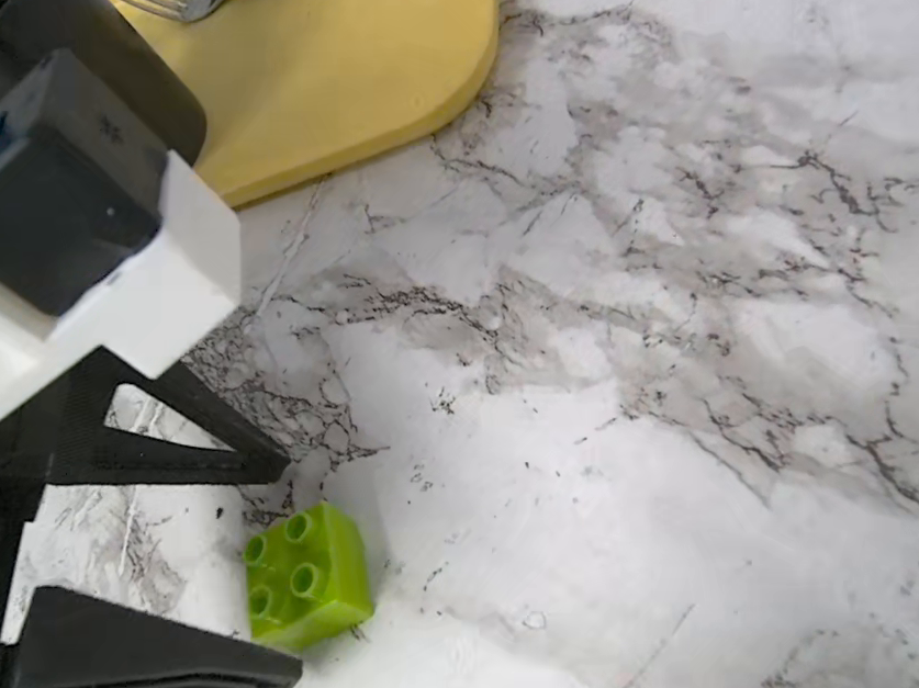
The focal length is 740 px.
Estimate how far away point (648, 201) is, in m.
0.237
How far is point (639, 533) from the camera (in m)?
0.197
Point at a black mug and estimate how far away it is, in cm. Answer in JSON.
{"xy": [21, 7], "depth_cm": 29.6}
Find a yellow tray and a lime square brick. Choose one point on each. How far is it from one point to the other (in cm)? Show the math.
Yellow tray: pixel (343, 61), depth ~ 34.2 cm
Lime square brick: pixel (306, 570), depth ~ 22.0 cm
Offset across the image ~ 19.9 cm
Depth offset = 34.2 - 22.0 = 12.2 cm
Distance = sqrt(offset across the image**2 + depth offset**2) = sqrt(19.9**2 + 12.2**2) = 23.3 cm
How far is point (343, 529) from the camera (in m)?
0.229
